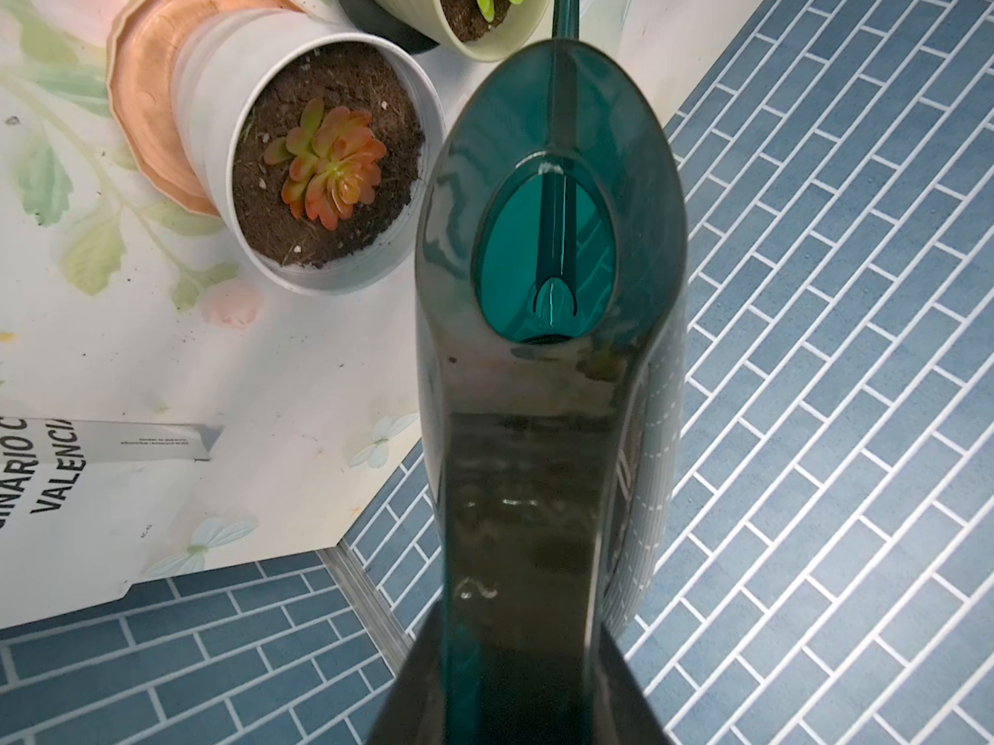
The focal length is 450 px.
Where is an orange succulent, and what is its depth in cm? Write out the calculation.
Position in the image: (332, 150)
Edges: (282, 194), (371, 130)
Size in pixels = sqrt((371 - 282)^2 + (194 - 130)^2) = 110 px
True size: about 5.7 cm
Depth = focal length * true size / size in pixels = 450 * 5.7 / 110 = 23.3 cm
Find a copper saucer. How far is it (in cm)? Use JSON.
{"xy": [181, 0], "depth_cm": 24.3}
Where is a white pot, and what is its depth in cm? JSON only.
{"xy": [244, 44], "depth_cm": 20.4}
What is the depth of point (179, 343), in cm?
35.8
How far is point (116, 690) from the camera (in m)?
0.43
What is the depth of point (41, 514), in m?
0.31
